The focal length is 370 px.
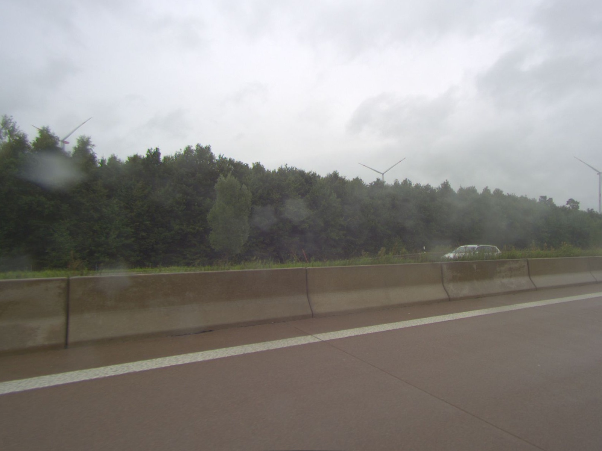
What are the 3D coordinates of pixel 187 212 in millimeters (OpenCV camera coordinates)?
(-16249, -1754, 53177)

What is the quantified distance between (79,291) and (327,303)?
3.77 metres

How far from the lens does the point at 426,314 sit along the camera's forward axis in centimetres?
643

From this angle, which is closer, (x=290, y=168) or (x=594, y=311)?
(x=594, y=311)

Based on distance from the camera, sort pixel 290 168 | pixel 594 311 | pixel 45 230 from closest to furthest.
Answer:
1. pixel 594 311
2. pixel 45 230
3. pixel 290 168

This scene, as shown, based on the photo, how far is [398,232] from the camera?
73484 mm

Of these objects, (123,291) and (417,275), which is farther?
(417,275)

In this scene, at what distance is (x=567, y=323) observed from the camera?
19.8 ft

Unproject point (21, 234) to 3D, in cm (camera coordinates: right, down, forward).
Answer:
(-3366, 104, 4513)

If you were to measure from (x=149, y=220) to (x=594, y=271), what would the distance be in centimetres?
4851

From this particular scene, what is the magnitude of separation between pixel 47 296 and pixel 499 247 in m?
11.5

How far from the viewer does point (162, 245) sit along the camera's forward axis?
49.7 meters

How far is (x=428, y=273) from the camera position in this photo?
7996 mm

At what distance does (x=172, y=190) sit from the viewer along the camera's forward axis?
172 feet

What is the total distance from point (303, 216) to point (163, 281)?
5189cm

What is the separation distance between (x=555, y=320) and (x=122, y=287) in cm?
692

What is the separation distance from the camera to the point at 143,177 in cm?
5377

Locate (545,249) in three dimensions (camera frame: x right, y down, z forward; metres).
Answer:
(7.36, 0.69, 11.04)

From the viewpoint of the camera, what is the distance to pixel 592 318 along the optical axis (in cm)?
642

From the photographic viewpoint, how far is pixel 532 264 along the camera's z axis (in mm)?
10193

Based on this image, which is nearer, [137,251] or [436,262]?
[436,262]

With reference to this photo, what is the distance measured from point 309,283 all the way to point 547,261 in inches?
318

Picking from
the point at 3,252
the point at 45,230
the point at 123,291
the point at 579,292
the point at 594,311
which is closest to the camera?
the point at 123,291
